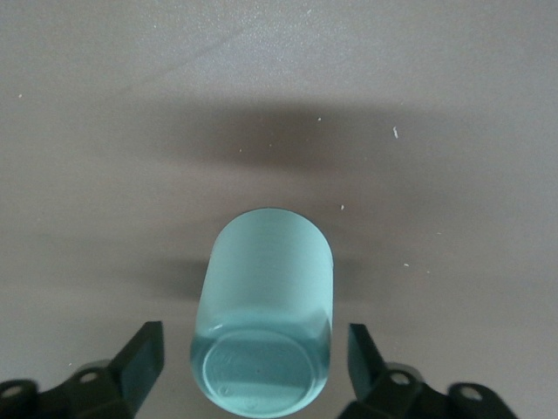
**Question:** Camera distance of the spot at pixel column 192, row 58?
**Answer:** Around 0.164 meters.

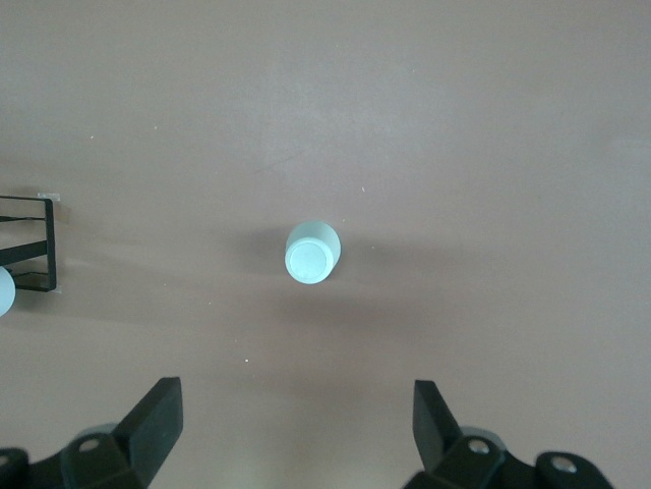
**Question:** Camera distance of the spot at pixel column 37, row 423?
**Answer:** Around 0.603 meters.

